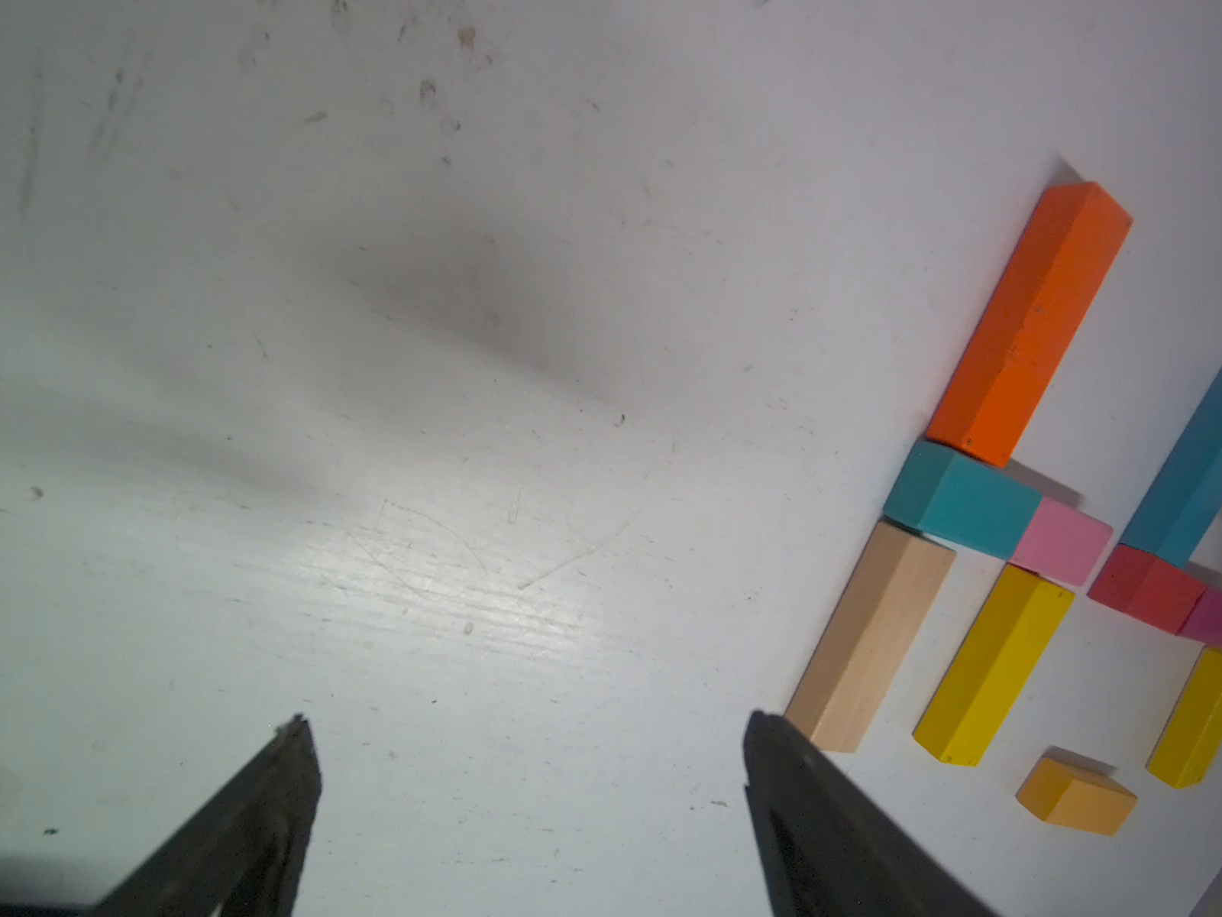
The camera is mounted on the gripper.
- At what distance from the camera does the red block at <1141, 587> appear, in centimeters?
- approx. 24.1 centimeters
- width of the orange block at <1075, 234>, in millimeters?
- approx. 31 millimeters
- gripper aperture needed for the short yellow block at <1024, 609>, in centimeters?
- approx. 3.2 centimeters
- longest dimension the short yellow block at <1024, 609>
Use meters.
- approx. 0.088 meters
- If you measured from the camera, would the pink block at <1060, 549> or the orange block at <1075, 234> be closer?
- the orange block
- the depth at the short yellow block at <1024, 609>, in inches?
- approx. 8.7 inches
